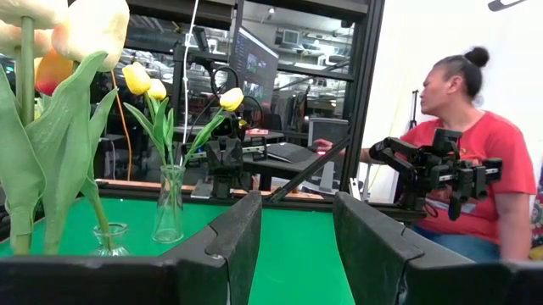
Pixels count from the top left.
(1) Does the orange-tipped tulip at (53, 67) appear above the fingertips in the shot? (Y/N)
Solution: Y.
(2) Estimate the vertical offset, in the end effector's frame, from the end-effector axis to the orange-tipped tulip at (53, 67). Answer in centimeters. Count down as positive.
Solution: -4.9
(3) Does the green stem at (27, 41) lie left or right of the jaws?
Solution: left
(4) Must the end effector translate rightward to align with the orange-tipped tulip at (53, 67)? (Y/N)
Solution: N.
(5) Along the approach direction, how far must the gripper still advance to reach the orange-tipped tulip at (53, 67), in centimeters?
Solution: 9.3
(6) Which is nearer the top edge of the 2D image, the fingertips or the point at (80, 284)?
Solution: The fingertips.
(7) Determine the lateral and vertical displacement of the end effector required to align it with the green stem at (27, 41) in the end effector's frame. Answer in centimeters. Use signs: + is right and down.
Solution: [-13.8, -6.2]
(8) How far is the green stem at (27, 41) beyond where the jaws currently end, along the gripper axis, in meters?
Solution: 0.056
